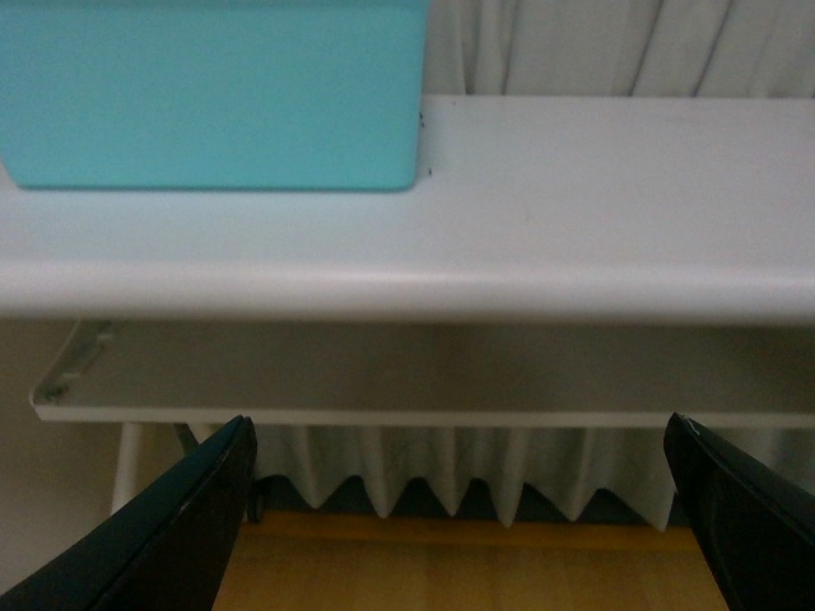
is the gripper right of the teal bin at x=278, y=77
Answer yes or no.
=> Yes
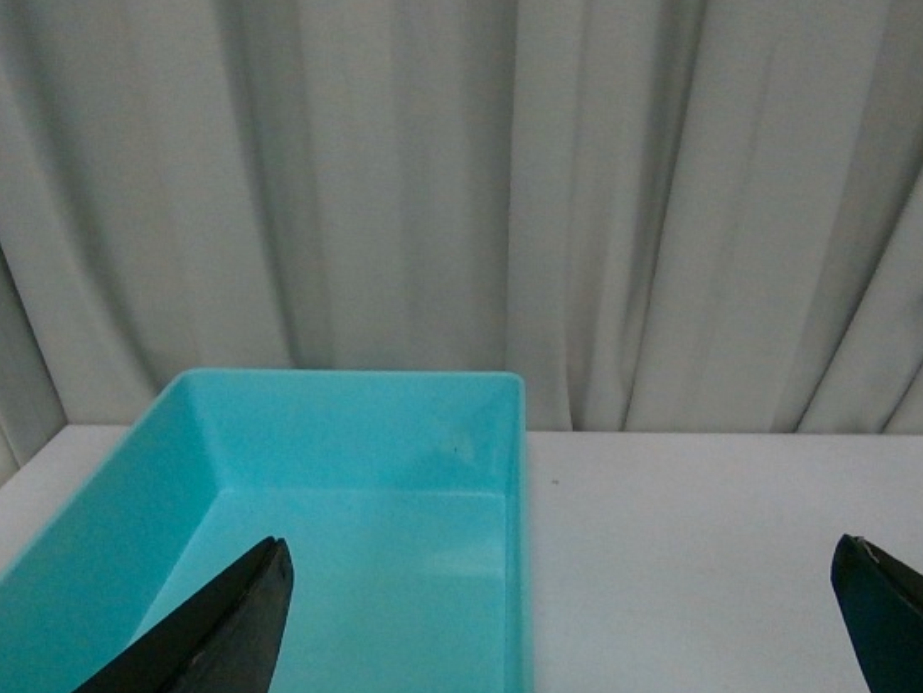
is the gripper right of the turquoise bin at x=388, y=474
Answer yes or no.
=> Yes
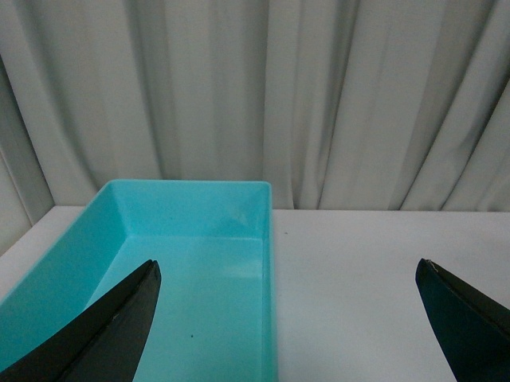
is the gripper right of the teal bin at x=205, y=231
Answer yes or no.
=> Yes
